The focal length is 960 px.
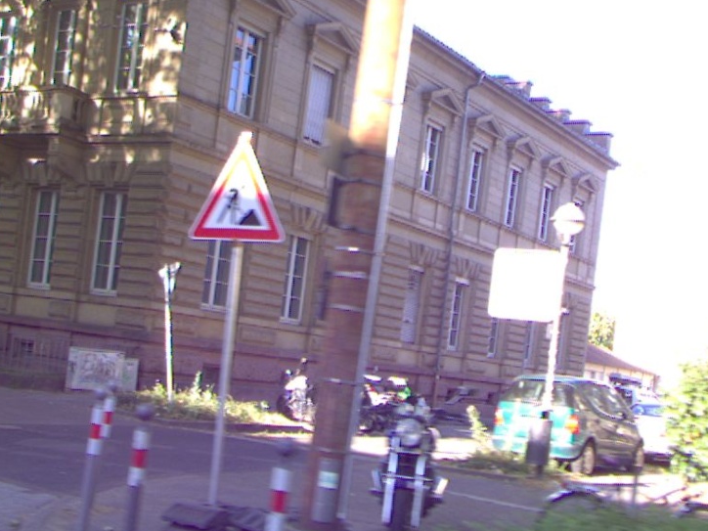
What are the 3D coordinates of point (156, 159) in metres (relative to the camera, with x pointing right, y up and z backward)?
(-4.21, 2.14, -21.16)

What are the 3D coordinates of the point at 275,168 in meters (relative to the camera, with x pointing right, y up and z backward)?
(-1.90, 2.21, -23.63)

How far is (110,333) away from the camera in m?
21.0

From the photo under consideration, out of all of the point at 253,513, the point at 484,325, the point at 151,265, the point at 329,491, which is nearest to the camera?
the point at 329,491

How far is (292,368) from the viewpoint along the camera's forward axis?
24.5m

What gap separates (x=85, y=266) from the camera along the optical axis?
2214 centimetres

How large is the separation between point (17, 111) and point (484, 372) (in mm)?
16994

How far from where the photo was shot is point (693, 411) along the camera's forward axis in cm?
1197

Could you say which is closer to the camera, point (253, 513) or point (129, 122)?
point (253, 513)

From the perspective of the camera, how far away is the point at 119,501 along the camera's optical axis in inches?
335

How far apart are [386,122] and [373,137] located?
0.12m

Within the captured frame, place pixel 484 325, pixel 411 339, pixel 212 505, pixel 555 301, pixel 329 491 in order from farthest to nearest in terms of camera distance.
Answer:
pixel 484 325 > pixel 411 339 > pixel 555 301 > pixel 212 505 > pixel 329 491

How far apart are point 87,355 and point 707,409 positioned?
12.0 meters

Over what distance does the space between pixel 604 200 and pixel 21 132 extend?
2516cm

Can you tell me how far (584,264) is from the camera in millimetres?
38621

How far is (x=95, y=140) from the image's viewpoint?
72.2 feet

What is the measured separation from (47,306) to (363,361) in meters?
17.8

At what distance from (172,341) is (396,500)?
14.8m

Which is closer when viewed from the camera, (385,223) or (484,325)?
(385,223)

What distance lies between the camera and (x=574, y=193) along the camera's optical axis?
37.4 metres

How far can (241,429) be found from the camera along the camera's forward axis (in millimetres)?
17468

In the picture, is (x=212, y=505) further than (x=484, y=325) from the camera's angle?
No

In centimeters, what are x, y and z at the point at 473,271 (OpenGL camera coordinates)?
(388, -19, -3132)
